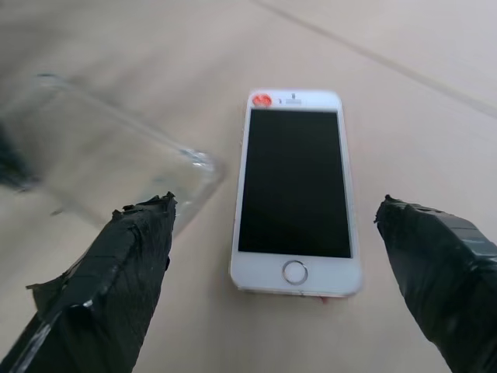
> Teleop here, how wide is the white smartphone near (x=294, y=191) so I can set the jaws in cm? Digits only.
5
